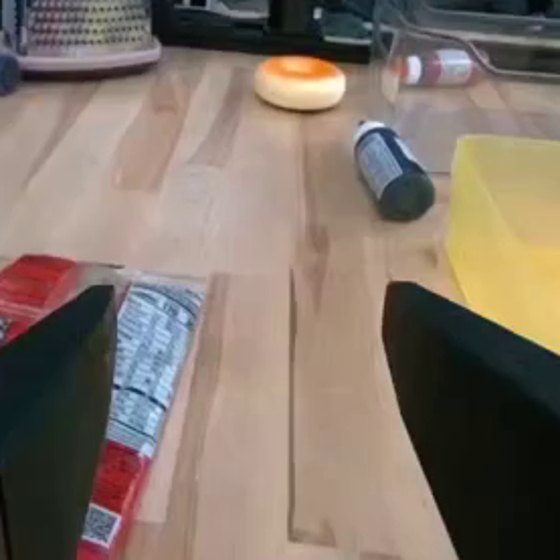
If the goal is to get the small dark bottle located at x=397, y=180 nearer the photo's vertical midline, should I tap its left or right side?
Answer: Right
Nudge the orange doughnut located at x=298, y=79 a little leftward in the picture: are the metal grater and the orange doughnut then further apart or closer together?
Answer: Closer together
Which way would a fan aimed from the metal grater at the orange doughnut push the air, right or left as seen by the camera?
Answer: Right
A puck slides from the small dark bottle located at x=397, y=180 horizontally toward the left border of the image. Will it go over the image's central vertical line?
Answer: Yes
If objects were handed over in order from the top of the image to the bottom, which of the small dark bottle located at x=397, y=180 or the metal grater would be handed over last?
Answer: The small dark bottle
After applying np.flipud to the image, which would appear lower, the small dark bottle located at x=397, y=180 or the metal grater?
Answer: The metal grater
